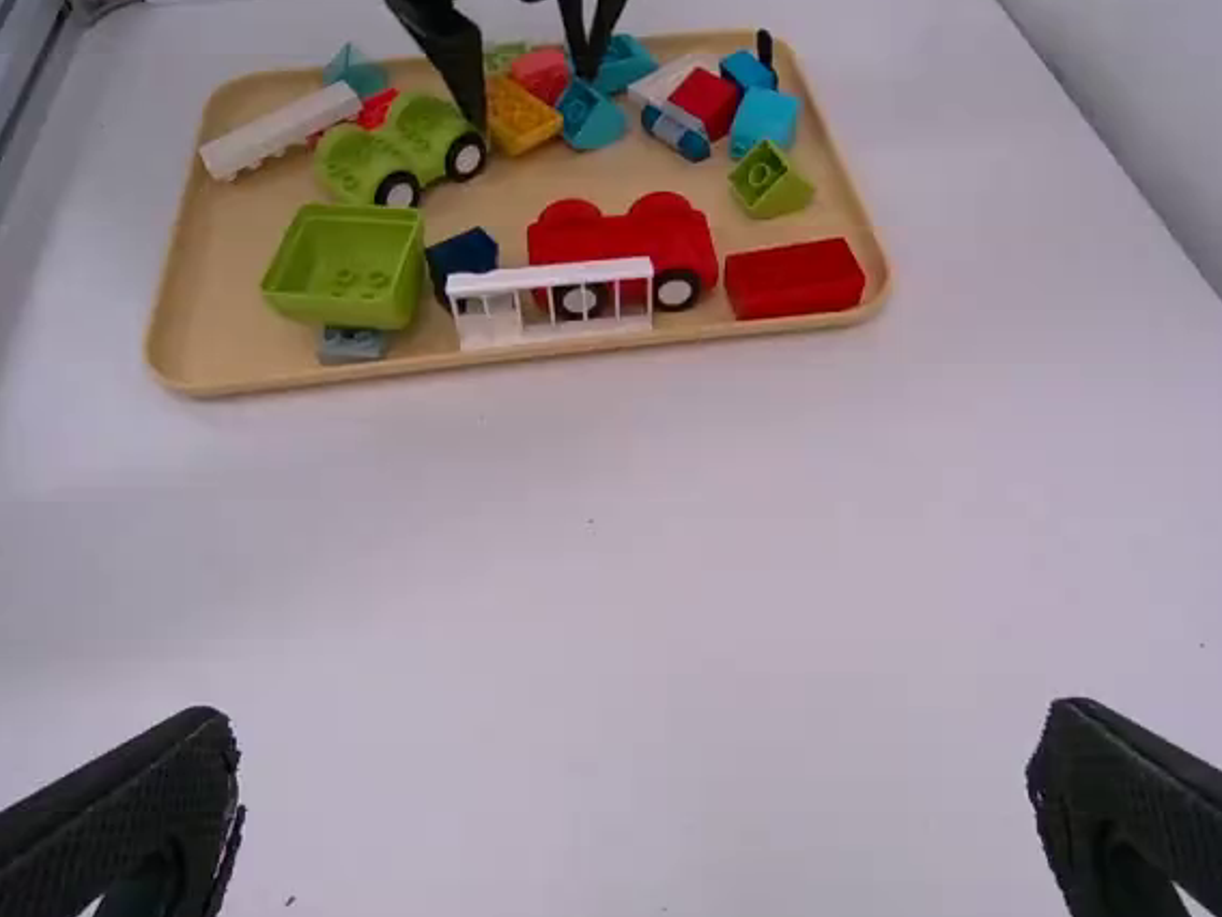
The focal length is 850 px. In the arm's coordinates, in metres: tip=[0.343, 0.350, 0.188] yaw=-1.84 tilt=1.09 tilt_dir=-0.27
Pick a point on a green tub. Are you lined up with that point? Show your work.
Green tub: pixel (347, 263)
Where the gripper would land, going straight down: below the picture
Gap right in the picture ≈ -0.145 m
Gap up in the picture ≈ 0.297 m
Picture right, in the arm's axes = (cos(yaw), sin(yaw)) = (cos(-1.84), sin(-1.84)) = (-0.266, -0.964)
Picture up, in the arm's axes = (-sin(yaw), cos(yaw)) = (0.964, -0.266)
Move = gap right * picture right + gap up * picture up = -0.145 * (-0.266, -0.964) + 0.297 * (0.964, -0.266) = (0.325, 0.061) m
Goal = tip + move = (0.343, 0.350) + (0.325, 0.061) = (0.668, 0.411) m
Distance to move = sqrt(0.325^2 + 0.061^2) = 0.331 m
Lined up (within 0.02 m)? 0.331 >= 0.02, so no
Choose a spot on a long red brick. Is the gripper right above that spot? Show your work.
Long red brick: pixel (794, 278)
Where the gripper would land, going straight down: below the picture
Gap right in the picture ≈ 0.079 m
Gap up in the picture ≈ 0.288 m
Picture right, in the arm's axes = (cos(yaw), sin(yaw)) = (cos(-1.84), sin(-1.84)) = (-0.266, -0.964)
Picture up, in the arm's axes = (-sin(yaw), cos(yaw)) = (0.964, -0.266)
Move = gap right * picture right + gap up * picture up = 0.079 * (-0.266, -0.964) + 0.288 * (0.964, -0.266) = (0.257, -0.153) m
Goal = tip + move = (0.343, 0.350) + (0.257, -0.153) = (0.600, 0.197) m
Distance to move = sqrt(0.257^2 + (-0.153)^2) = 0.299 m
Lined up (within 0.02 m)? 0.299 >= 0.02, so no
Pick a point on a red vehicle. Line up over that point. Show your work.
Red vehicle: pixel (622, 237)
Where the gripper would land, going straight down: below the picture
Gap right in the picture ≈ -0.007 m
Gap up in the picture ≈ 0.311 m
Picture right, in the arm's axes = (cos(yaw), sin(yaw)) = (cos(-1.84), sin(-1.84)) = (-0.266, -0.964)
Picture up, in the arm's axes = (-sin(yaw), cos(yaw)) = (0.964, -0.266)
Move = gap right * picture right + gap up * picture up = -0.007 * (-0.266, -0.964) + 0.311 * (0.964, -0.266) = (0.302, -0.076) m
Goal = tip + move = (0.343, 0.350) + (0.302, -0.076) = (0.645, 0.274) m
Distance to move = sqrt(0.302^2 + (-0.076)^2) = 0.311 m
Lined up already (within 0.02 m)? 0.311 >= 0.02, so no
